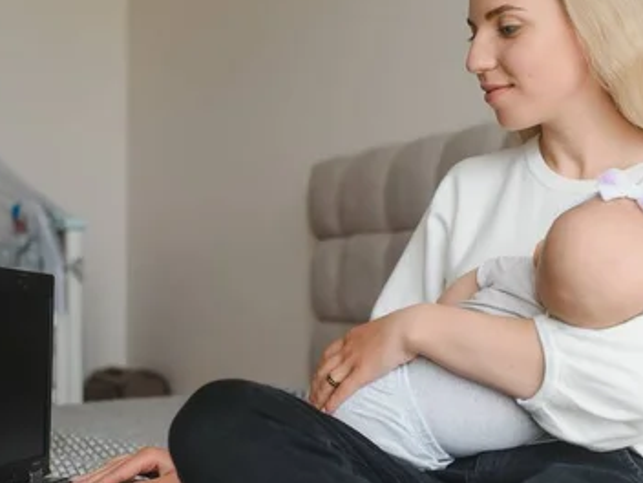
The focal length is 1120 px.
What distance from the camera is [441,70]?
208 centimetres

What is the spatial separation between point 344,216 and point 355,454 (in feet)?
4.34

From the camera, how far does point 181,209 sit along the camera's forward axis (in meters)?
3.13

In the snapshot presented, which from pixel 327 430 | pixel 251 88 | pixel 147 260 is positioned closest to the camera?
pixel 327 430

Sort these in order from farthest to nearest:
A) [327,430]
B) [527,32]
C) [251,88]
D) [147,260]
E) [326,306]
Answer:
[147,260]
[251,88]
[326,306]
[527,32]
[327,430]

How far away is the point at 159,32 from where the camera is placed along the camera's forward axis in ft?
10.8

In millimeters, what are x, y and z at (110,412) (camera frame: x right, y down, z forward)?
(-366, 297, 1946)

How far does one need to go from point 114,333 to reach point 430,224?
7.70 ft

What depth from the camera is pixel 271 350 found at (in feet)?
8.65

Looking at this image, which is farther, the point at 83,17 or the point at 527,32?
the point at 83,17

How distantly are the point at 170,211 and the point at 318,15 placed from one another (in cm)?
92

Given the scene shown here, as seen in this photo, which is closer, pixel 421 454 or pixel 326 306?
pixel 421 454

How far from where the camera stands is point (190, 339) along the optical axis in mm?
3057

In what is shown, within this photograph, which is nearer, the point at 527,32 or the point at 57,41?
the point at 527,32

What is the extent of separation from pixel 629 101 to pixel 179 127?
2.21 meters

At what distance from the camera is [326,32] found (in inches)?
96.7

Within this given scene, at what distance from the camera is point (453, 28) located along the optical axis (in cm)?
205

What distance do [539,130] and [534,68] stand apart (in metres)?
0.14

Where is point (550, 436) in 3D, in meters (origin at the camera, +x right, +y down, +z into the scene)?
(0.19, 0.16, 0.93)

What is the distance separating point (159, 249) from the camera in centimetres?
326

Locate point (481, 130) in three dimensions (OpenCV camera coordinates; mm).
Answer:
(255, -176, 1775)

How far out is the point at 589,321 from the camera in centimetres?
88

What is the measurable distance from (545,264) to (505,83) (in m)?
0.26
